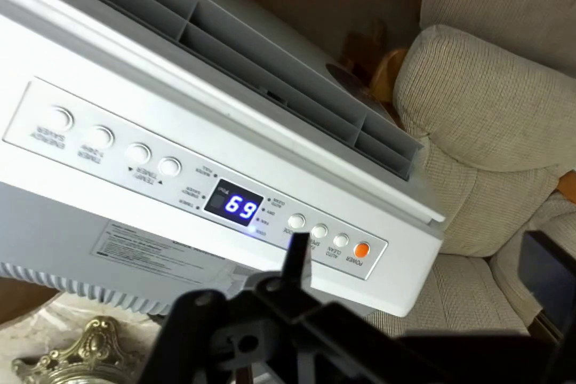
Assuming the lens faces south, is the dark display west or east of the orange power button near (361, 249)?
east
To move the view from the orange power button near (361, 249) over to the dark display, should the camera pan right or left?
left
